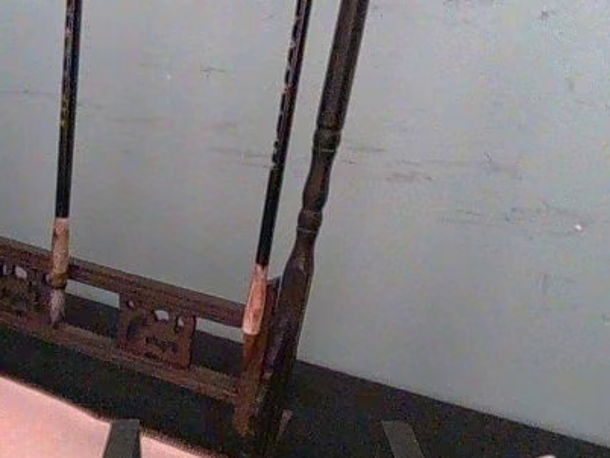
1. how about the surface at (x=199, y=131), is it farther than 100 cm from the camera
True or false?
False.
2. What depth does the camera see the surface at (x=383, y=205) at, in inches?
The camera is 18.1 in from the surface at (x=383, y=205).
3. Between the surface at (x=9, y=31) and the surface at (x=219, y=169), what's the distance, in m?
That's roughly 0.225 m.
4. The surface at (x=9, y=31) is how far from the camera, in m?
0.499 m.
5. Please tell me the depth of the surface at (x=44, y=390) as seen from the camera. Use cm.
Roughly 38.5 cm.
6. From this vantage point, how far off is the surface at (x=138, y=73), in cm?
I'd estimate 48.0 cm.
